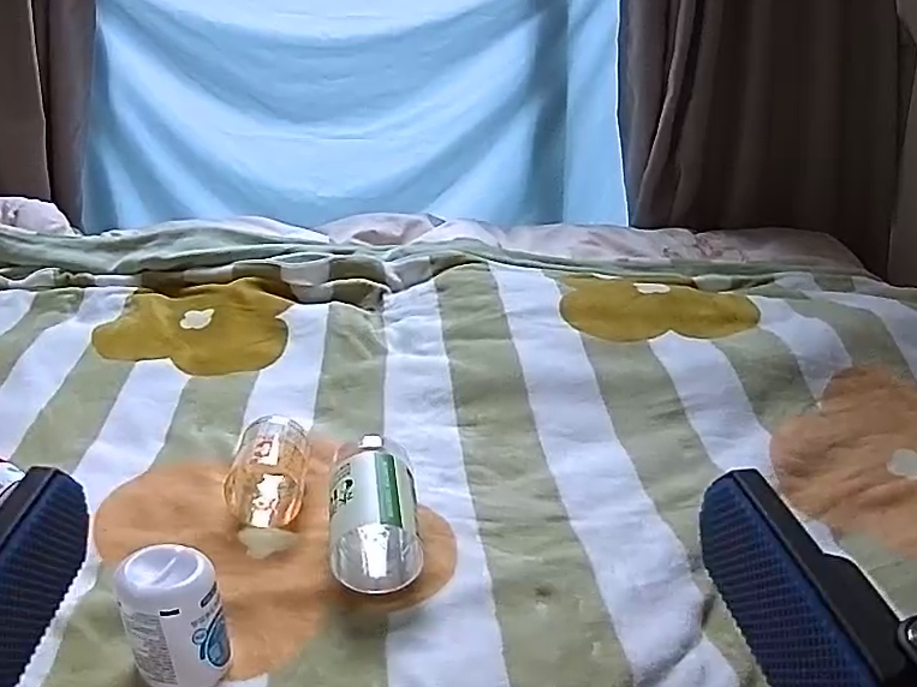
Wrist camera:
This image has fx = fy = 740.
If the white bottle @ column 174, row 620 is going to bump into the green-labelled bottle @ column 373, row 514 by moving sideways, it has to move which way in the picture, left or right? Answer in JSON. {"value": "right"}
Turn the picture a full 360 degrees. Is the green-labelled bottle @ column 373, row 514 now to the right or left of the white bottle @ column 174, row 620? Answer in JSON. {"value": "right"}
If objects in the photo were listed from top to bottom, which of the white bottle @ column 174, row 620 or the green-labelled bottle @ column 373, row 514 would come earlier? Answer in JSON. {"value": "the green-labelled bottle"}
